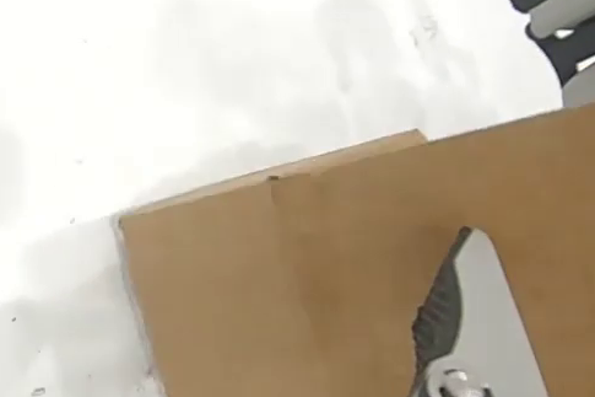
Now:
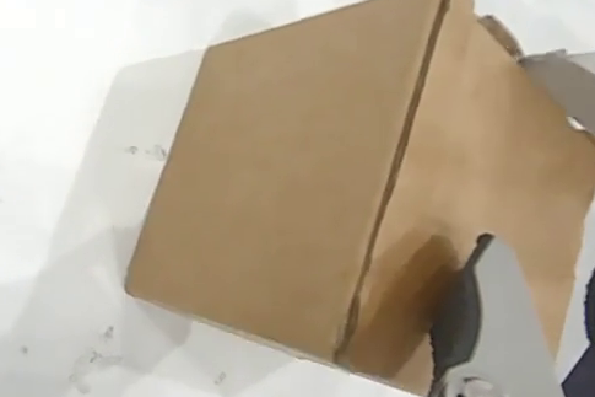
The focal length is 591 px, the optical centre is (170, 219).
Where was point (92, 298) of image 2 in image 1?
[145, 346]
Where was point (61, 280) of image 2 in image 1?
[124, 331]
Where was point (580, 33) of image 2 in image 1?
hidden
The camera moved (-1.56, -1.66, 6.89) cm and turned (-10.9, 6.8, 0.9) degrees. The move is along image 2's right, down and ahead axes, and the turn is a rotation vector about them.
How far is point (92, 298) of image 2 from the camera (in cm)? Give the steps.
In image 1: (145, 346)
Lens distortion: small
Without the rotation = (145, 346) rotated by (10.9, -6.8, -0.9) degrees = (76, 233)
Shift in y = 233 − 298 = -65 px
Pixels from centre = 233 − 219 = 14 px
Depth = (focal length × move down − pixels from centre × move ahead) ÷ shift = (591 × (-1.66) − 14 × 6.89) ÷ (-65) = (-981.06 − 96.46) ÷ (-65) = -1077.52 ÷ (-65) = 16.6 cm
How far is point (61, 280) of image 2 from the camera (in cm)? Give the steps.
In image 1: (124, 331)
Lens distortion: small
Without the rotation = (124, 331) rotated by (10.9, -6.8, -0.9) degrees = (55, 219)
Shift in y = 219 − 280 = -61 px
Pixels from centre = 219 − 219 = 0 px
Depth = (focal length × move down − pixels from centre × move ahead) ÷ shift = (591 × (-1.66) − 0 × 6.89) ÷ (-61) = (-981.06 − 0) ÷ (-61) = -981.06 ÷ (-61) = 16.1 cm
